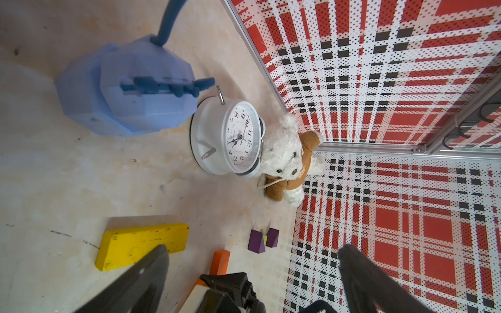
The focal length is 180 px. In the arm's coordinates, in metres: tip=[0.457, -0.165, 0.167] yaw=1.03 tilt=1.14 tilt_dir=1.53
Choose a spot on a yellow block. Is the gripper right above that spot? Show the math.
Yellow block: pixel (127, 244)
Spot straight below the gripper: (112, 212)
Error right in the image ~ 0.007 m
Error up in the image ~ -0.029 m
Image right, in the arm's axes = (cos(yaw), sin(yaw)) = (cos(1.03), sin(1.03)) = (0.515, 0.857)
Image up, in the arm's axes = (-sin(yaw), cos(yaw)) = (-0.857, 0.515)
Move = error right * image right + error up * image up = 0.007 * (0.515, 0.857) + (-0.029) * (-0.857, 0.515) = (0.028, -0.009) m
New position = tip + move = (0.457, -0.165) + (0.028, -0.009) = (0.485, -0.174) m
Distance to move = sqrt(0.028**2 + (-0.009)**2) = 0.029 m
Lined up (within 0.02 m)? 0.029 >= 0.02, so no
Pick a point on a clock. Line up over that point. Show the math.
Clock: pixel (227, 127)
Spot straight below the gripper: (112, 212)
Error right in the image ~ 0.098 m
Error up in the image ~ 0.081 m
Image right, in the arm's axes = (cos(yaw), sin(yaw)) = (cos(1.03), sin(1.03)) = (0.515, 0.857)
Image up, in the arm's axes = (-sin(yaw), cos(yaw)) = (-0.857, 0.515)
Move = error right * image right + error up * image up = 0.098 * (0.515, 0.857) + 0.081 * (-0.857, 0.515) = (-0.019, 0.126) m
New position = tip + move = (0.457, -0.165) + (-0.019, 0.126) = (0.438, -0.039) m
Distance to move = sqrt((-0.019)**2 + 0.126**2) = 0.127 m
Lined up to begin with (within 0.02 m)? 0.127 >= 0.02, so no
